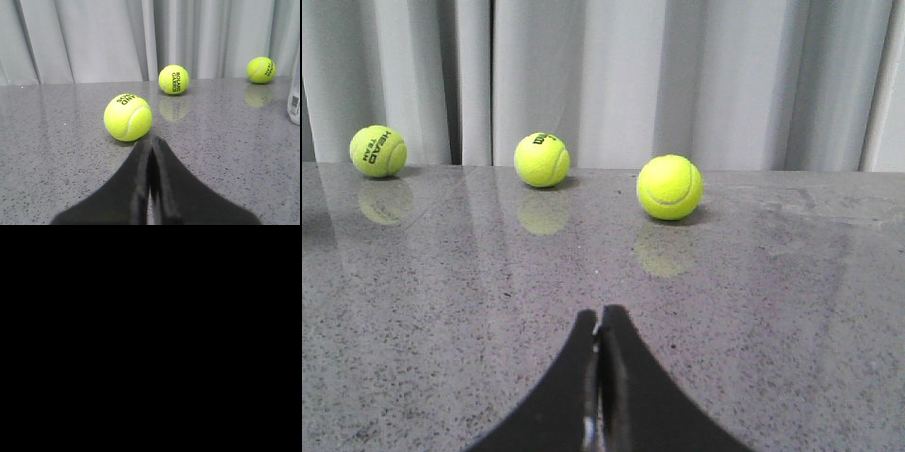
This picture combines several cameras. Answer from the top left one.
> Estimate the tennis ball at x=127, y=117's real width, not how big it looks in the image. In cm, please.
6.7 centimeters
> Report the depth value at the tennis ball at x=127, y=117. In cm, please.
29.8 centimeters
